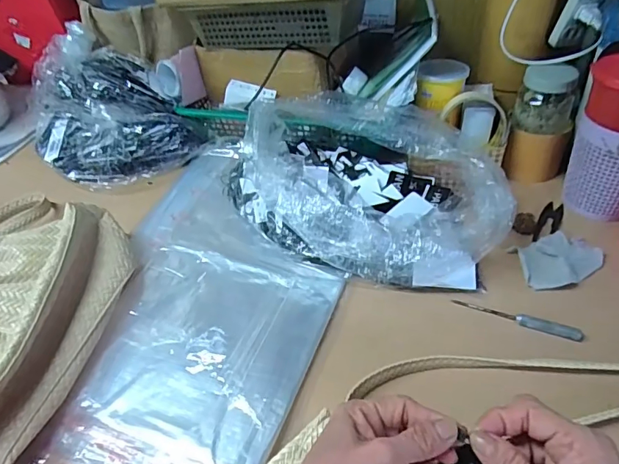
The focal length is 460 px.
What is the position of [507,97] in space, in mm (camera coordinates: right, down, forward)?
(278, -189, 649)

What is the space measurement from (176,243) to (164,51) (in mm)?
383

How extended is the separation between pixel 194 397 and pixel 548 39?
607 millimetres

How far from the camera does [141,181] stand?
0.710 metres

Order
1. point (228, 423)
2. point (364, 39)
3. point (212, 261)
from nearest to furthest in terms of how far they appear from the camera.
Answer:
point (228, 423), point (212, 261), point (364, 39)

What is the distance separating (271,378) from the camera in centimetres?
43.2

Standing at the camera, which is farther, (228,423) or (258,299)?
(258,299)

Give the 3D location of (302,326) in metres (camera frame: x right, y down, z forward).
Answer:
(-0.007, 0.097, 0.474)

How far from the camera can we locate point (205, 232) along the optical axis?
23.23 inches

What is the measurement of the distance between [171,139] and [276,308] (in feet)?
1.132

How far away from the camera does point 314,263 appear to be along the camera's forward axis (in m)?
0.522

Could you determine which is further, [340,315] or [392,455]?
[340,315]

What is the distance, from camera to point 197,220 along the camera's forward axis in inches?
23.76

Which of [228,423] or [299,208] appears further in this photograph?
[299,208]

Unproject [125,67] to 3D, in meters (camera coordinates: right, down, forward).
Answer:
(-0.271, -0.243, 0.683)

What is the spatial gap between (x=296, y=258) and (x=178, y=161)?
289mm

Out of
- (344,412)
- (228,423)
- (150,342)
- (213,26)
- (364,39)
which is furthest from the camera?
(364,39)

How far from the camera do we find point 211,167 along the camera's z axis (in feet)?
2.229

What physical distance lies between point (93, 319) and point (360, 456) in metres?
0.316

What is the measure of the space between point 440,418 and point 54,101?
0.715m

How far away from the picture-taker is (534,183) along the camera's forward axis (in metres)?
0.619

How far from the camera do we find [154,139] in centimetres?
68.7

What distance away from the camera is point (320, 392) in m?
0.429
